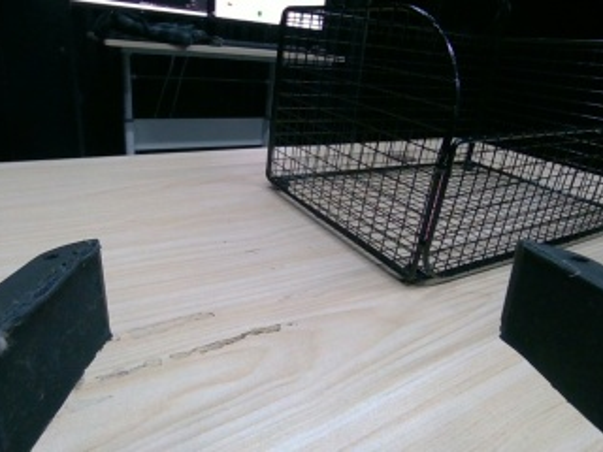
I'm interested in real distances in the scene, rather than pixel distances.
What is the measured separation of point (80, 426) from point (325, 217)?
0.242m

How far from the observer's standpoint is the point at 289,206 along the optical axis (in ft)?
1.275

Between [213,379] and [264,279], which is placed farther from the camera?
[264,279]

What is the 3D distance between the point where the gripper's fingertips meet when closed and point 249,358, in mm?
107

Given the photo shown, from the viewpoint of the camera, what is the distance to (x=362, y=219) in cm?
35.4

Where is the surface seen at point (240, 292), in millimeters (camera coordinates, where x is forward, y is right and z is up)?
(249, -38, -41)

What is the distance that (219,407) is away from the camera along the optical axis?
0.171 m

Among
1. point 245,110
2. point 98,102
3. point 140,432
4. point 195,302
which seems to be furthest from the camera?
point 245,110

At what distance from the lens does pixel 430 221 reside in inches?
10.09

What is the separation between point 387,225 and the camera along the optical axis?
344mm

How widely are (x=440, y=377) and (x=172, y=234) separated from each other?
206 mm

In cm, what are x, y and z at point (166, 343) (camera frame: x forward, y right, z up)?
(20.0, -6.8, -5.9)

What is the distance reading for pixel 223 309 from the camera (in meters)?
0.232

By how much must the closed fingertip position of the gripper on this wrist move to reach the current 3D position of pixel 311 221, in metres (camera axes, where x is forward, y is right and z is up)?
(0.248, 0.008, 0.012)

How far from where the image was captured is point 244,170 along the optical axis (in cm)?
46.4

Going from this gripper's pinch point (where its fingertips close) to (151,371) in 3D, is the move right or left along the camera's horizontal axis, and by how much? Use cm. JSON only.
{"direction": "left", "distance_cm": 6.9}

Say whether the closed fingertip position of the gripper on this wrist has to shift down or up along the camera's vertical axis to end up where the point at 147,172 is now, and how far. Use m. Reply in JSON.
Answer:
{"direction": "up", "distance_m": 0.064}

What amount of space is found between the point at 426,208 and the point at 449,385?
0.330 ft

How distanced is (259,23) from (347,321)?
2.292 m

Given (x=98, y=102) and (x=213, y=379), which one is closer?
(x=213, y=379)

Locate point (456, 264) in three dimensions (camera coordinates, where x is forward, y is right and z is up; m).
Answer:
(0.312, 0.114, -0.029)

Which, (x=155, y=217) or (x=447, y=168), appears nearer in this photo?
(x=447, y=168)

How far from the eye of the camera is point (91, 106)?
1.932 m

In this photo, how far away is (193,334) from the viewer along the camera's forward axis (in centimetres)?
21.0

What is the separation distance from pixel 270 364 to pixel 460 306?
13.6 cm

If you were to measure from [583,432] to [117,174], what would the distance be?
1.335 feet

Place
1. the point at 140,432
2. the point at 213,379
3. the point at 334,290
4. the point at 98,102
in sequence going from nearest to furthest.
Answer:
the point at 140,432
the point at 213,379
the point at 334,290
the point at 98,102
